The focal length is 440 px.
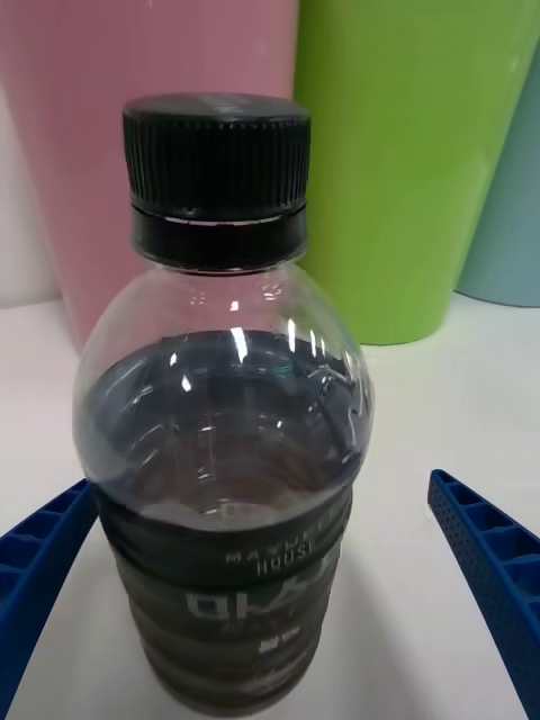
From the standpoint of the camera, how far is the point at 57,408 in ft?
0.912

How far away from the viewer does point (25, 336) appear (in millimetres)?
342

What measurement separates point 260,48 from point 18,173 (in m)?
0.227

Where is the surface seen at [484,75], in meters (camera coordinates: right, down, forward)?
(0.119, -0.158, 0.241)

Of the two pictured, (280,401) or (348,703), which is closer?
(280,401)

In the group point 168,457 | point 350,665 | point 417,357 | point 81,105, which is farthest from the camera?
point 417,357

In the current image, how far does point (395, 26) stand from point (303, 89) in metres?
0.061

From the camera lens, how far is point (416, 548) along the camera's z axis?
0.203m

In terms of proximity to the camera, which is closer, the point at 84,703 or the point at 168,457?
the point at 168,457

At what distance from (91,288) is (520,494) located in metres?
0.260

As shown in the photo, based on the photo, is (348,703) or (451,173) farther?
(451,173)

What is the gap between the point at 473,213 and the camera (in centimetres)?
30.7

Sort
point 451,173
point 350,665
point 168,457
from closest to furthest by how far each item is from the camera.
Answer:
point 168,457, point 350,665, point 451,173

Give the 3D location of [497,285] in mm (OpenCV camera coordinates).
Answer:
(204, -68, 390)

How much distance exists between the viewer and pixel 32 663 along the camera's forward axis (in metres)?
0.164

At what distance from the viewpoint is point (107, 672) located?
161 mm

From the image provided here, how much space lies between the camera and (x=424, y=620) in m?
0.176

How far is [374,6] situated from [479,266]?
23.4cm

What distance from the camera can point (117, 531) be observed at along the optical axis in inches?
3.74

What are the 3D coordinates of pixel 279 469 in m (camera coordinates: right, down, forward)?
(0.002, 0.020, 0.083)

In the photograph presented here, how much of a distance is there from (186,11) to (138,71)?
0.095 feet

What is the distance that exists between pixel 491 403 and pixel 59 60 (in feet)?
0.983

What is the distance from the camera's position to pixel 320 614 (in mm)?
135
